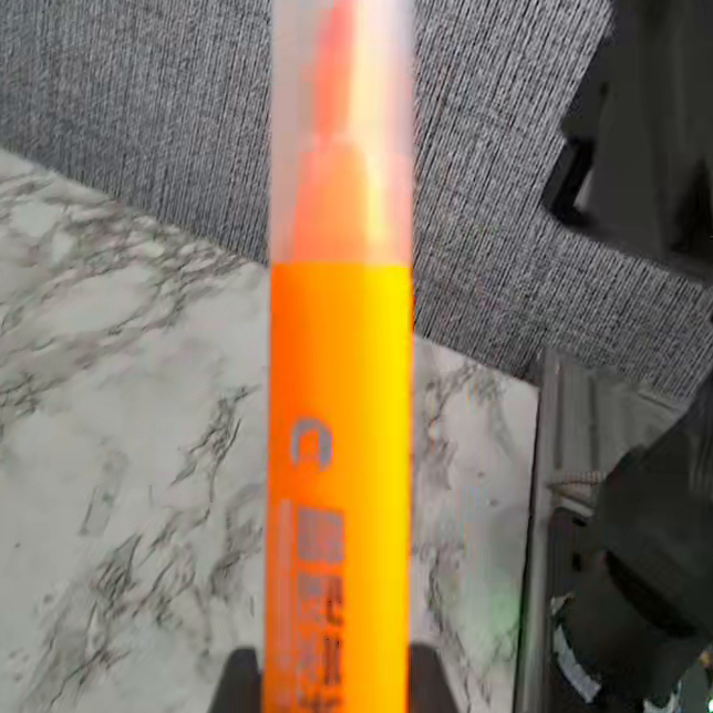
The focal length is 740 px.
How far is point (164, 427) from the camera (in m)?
0.466
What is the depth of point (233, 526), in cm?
42.0
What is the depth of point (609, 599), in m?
0.374
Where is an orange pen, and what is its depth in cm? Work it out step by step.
Position in the image: (339, 506)
Edges: (268, 393), (413, 395)
Size in pixels = √((413 − 268)² + (395 − 393)²) = 145 px
True size ≈ 1.4 cm
Depth = focal length × true size ÷ size in pixels = 740 × 1.4 ÷ 145 = 7.1 cm
